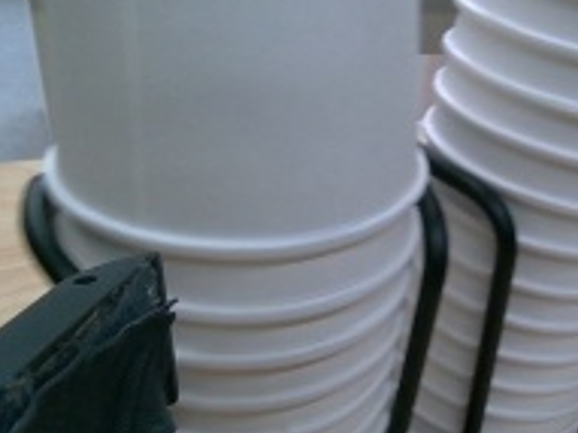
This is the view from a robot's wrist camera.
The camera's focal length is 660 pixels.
Checking: how far is the surface at x=155, y=189 from my camera right now? [cm]

12.9cm, roughly.

I want to know how far the surface at x=13, y=204 is from the camera. [cm]

Approximately 41.5cm.

From the camera, how far is the surface at x=71, y=204? [cm]

Roughly 13.2cm from the viewpoint.

Give me the range from the camera to the surface at x=379, y=125. [cm]

Close to 13.3cm.

Give an estimate of the distance between the surface at x=110, y=234 and the surface at x=379, y=125. [cm]

It's about 5.6cm.

From the surface at x=155, y=189, how far is the surface at x=331, y=155? [cm]

Close to 3.3cm.

Checking: how far is the surface at x=331, y=155 from my camera right now? [cm]

Maybe 12.8cm.

